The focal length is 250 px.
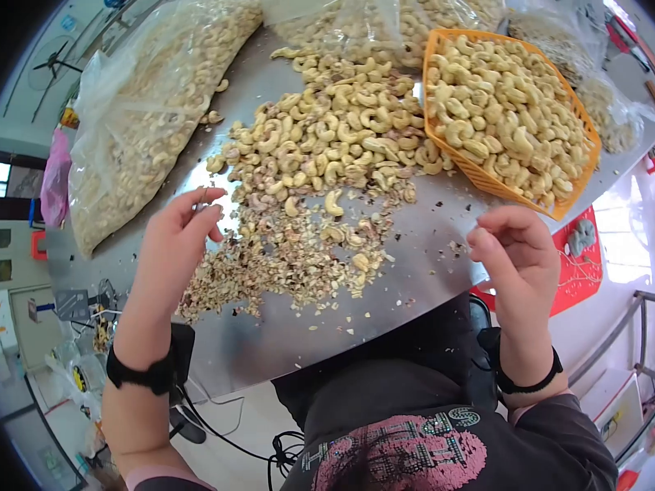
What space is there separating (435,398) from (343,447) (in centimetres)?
15.3

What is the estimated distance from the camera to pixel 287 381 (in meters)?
0.395

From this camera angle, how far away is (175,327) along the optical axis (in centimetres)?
22.6

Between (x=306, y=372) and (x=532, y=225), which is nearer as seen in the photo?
(x=532, y=225)

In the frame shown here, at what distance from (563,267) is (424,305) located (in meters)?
0.449

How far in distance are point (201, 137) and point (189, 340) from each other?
0.277 metres

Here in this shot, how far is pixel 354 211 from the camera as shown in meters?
0.266

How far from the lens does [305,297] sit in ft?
0.891

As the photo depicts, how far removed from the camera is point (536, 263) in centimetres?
13.1

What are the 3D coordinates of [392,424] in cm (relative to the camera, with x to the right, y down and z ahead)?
(6.7, 19.5, 21.6)

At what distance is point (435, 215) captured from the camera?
24.9cm

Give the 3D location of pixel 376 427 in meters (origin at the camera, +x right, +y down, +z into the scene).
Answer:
(0.050, 0.200, 0.221)

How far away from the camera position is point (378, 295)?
0.259 m

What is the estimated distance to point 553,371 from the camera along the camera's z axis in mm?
162

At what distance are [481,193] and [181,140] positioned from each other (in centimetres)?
39.1

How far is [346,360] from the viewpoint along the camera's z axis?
36.3 cm

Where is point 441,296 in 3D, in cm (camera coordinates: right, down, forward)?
(12.1, 5.4, 24.6)

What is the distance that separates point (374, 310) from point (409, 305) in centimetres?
3.8

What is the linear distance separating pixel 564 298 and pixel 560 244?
0.128 m
